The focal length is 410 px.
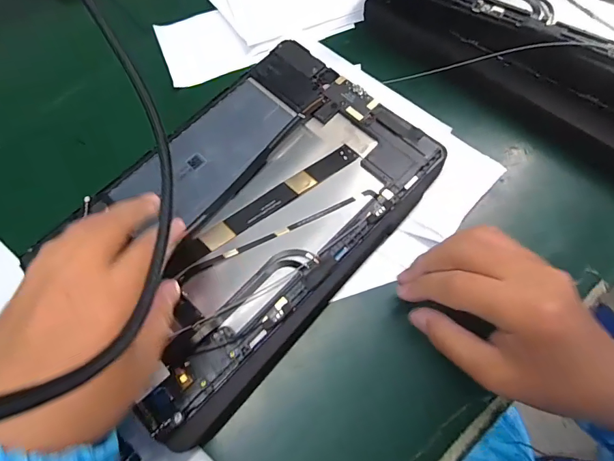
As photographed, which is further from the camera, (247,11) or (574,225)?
(247,11)

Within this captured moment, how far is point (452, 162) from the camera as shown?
286 millimetres

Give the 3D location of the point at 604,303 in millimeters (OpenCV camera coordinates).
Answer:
(736, 180, 981)

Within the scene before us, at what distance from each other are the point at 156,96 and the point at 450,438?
31.6 centimetres

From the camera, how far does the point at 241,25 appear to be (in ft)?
1.129

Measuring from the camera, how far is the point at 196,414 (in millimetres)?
222

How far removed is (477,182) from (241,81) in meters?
0.183

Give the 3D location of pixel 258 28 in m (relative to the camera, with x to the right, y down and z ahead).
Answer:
(-0.041, -0.168, 0.341)

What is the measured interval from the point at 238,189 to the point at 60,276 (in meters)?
0.120

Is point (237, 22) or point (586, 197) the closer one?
point (586, 197)

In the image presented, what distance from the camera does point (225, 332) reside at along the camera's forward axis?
0.233 meters

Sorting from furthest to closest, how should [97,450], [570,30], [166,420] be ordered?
[570,30] > [166,420] > [97,450]

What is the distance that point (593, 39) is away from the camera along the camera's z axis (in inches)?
9.91

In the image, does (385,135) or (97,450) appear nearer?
(97,450)

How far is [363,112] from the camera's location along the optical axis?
0.914ft

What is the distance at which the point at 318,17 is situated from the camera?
34.2cm

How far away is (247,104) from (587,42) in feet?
0.737

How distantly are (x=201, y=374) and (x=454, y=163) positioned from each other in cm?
21.5

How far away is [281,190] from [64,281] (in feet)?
0.437

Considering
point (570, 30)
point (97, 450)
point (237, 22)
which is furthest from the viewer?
point (237, 22)

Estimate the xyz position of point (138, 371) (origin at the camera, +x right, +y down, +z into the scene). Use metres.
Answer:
(-0.075, 0.063, 0.181)

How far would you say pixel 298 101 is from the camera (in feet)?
0.938

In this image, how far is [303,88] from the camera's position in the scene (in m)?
0.289
